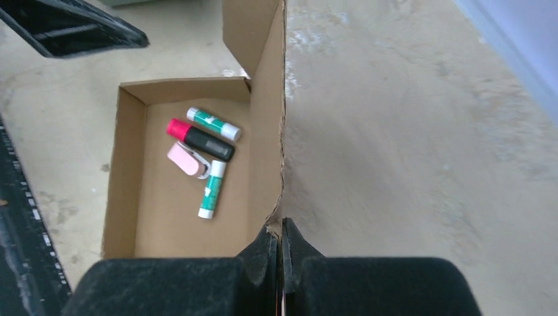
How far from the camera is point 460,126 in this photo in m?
0.38

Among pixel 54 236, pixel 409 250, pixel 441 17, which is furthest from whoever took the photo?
pixel 54 236

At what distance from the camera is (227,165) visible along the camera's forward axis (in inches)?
16.19

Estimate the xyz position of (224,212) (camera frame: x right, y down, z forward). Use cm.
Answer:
(-8.4, 7.3, 40.2)

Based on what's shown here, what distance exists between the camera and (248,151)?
0.41m

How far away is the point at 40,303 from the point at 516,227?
680 mm

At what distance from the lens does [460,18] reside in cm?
40.2

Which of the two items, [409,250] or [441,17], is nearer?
[409,250]

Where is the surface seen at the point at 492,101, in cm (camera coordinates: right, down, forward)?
(28.2, -8.0, 38.2)

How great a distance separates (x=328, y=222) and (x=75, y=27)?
33.8 cm

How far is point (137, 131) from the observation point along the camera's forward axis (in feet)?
1.39

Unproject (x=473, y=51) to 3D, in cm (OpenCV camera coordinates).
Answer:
(26.4, -15.3, 39.4)

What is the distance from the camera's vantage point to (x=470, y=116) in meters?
0.38

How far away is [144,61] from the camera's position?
46.0 cm

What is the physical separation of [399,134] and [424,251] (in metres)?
0.16

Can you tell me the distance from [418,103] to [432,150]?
67 mm

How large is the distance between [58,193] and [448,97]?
60.7 cm

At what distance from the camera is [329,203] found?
39.3 centimetres

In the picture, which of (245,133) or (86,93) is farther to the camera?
(86,93)

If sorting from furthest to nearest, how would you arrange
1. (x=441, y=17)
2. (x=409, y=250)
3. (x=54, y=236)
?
(x=54, y=236) > (x=441, y=17) > (x=409, y=250)

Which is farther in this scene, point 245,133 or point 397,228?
point 245,133

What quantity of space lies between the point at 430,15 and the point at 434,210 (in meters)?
0.28

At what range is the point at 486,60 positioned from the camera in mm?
390
